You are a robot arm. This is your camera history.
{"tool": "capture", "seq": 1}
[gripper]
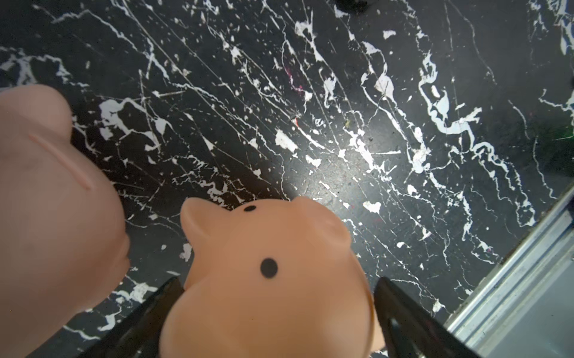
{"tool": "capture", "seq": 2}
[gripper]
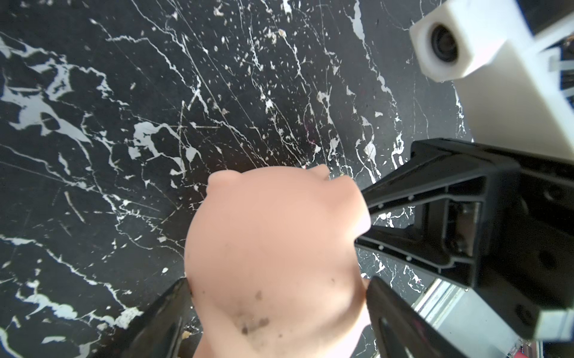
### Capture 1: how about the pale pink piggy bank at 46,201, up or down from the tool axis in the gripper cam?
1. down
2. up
2

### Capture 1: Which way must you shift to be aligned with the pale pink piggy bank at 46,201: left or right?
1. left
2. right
1

